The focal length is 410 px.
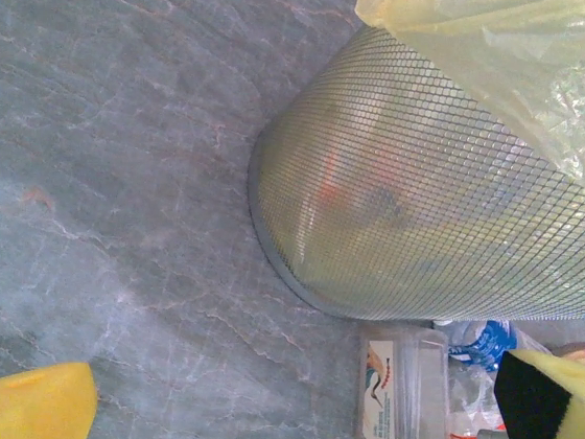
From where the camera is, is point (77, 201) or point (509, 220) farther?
point (77, 201)

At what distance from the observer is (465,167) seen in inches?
6.96

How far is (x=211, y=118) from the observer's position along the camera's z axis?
1.099ft

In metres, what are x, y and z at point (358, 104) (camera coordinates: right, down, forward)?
(0.037, -0.064, 0.229)

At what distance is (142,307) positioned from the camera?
266mm

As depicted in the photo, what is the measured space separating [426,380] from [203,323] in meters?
0.183

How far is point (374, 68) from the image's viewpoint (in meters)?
0.221

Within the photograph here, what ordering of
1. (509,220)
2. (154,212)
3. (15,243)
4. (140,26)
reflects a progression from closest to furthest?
1. (509,220)
2. (15,243)
3. (154,212)
4. (140,26)

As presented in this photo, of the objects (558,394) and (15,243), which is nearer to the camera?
(558,394)

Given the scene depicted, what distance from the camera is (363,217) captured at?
0.236 m

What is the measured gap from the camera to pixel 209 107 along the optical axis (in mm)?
337

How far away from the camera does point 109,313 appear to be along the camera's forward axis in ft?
0.833

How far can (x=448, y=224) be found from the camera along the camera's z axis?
0.196 metres

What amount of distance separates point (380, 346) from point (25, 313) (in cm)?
26.4

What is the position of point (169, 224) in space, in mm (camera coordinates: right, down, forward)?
(-87, 3, 291)

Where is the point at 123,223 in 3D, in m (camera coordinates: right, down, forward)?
(-0.113, 0.002, 0.273)

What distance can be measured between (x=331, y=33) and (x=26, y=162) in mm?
336

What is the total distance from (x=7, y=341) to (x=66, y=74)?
0.175m

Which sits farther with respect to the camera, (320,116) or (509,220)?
(320,116)

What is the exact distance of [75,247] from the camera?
0.253 metres

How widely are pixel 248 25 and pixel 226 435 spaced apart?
1.135 ft

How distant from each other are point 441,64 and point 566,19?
0.034 meters

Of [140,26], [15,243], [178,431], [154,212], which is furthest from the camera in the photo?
[140,26]
